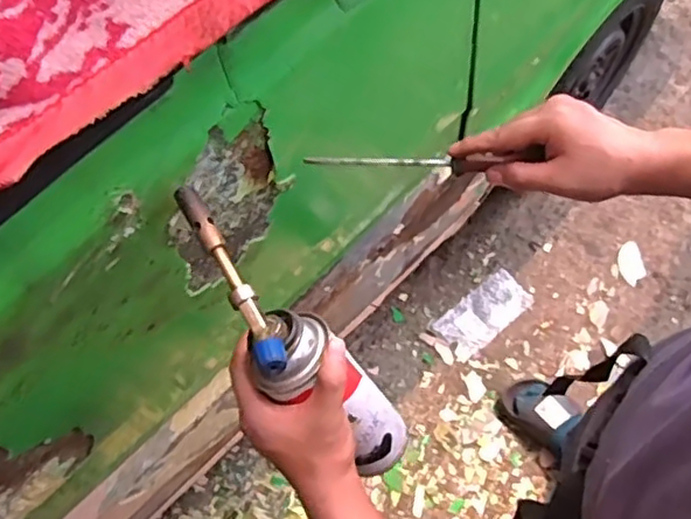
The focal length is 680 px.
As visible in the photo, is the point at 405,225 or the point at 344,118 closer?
the point at 405,225

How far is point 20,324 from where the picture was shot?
1.567 ft

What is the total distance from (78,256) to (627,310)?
1207mm

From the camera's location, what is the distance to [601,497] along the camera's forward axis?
0.397m

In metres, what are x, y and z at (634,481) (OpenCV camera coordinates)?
(0.159, 0.121, 0.366)

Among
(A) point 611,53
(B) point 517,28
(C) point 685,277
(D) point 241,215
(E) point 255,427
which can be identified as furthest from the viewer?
(B) point 517,28

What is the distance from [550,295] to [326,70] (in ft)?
2.168

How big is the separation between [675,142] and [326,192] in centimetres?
102.6

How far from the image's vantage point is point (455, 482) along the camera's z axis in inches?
51.76

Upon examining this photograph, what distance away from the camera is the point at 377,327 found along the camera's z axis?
1423 millimetres

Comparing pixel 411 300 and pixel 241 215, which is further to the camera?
pixel 411 300

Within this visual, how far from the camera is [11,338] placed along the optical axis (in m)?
0.494

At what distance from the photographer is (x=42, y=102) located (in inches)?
15.05

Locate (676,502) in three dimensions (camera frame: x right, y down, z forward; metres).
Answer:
(0.166, 0.121, 0.333)

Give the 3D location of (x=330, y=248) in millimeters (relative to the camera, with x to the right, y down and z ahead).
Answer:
(-30, -24, 1458)

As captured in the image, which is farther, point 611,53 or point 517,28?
point 517,28

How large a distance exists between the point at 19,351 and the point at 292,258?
3.137ft

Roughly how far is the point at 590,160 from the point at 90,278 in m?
0.372

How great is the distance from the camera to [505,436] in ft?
4.373

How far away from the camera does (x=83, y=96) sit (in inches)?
15.44

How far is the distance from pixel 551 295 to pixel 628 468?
3.578 ft

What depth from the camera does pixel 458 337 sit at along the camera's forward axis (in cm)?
140.5

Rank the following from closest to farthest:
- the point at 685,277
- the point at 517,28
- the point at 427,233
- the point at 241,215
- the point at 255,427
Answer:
the point at 255,427 < the point at 241,215 < the point at 427,233 < the point at 685,277 < the point at 517,28
